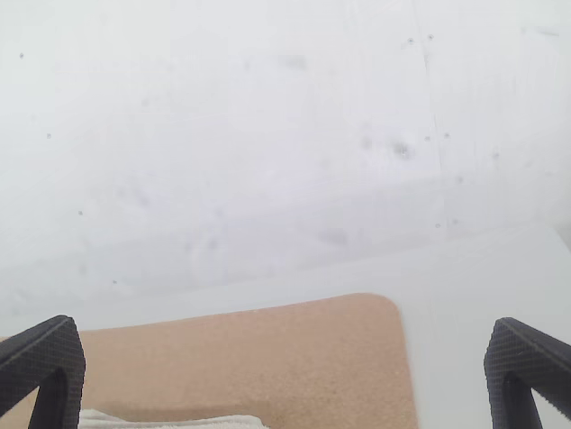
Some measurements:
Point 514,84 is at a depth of 54.7 centimetres.
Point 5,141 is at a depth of 61.8 centimetres.
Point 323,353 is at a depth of 38.0 centimetres.
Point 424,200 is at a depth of 63.8 centimetres.
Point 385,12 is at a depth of 51.5 centimetres.
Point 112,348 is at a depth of 45.0 centimetres.
